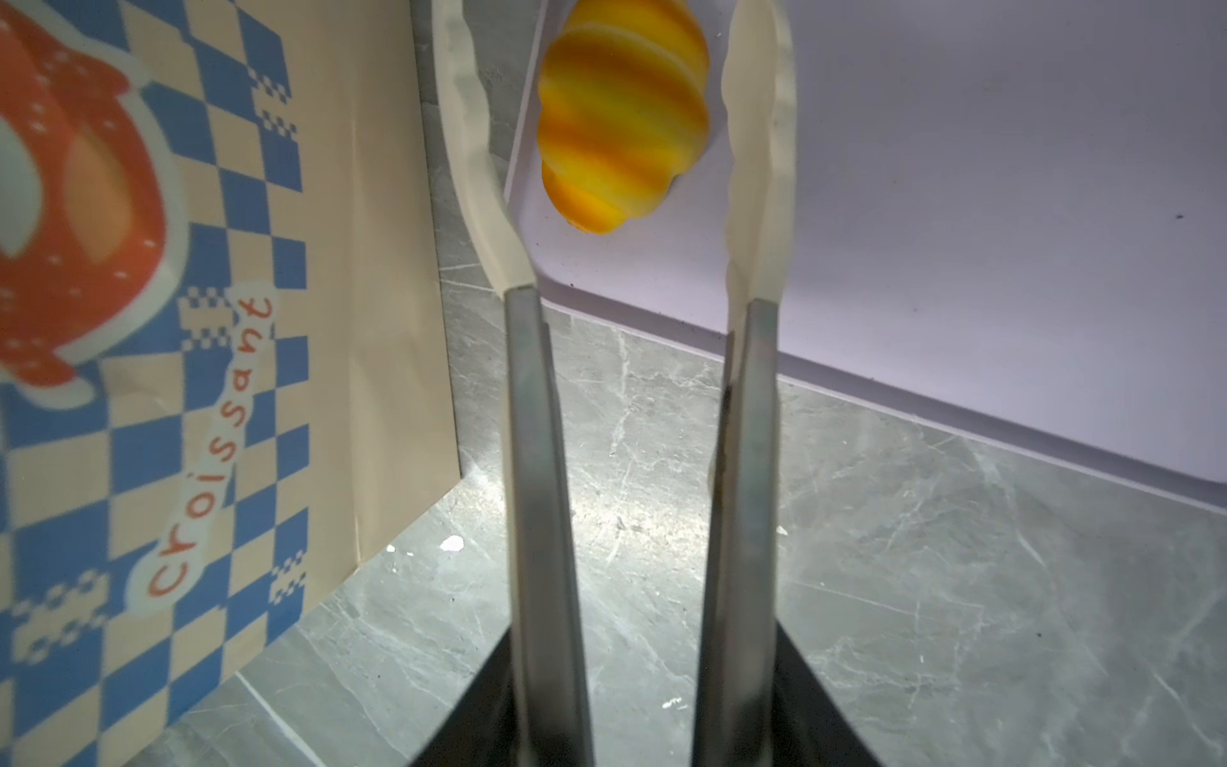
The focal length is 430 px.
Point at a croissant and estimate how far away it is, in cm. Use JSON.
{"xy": [624, 65], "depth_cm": 14.9}
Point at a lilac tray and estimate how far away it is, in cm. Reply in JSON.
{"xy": [1007, 280], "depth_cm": 19.4}
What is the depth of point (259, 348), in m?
0.104
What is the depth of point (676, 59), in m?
0.156
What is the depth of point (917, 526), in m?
0.217
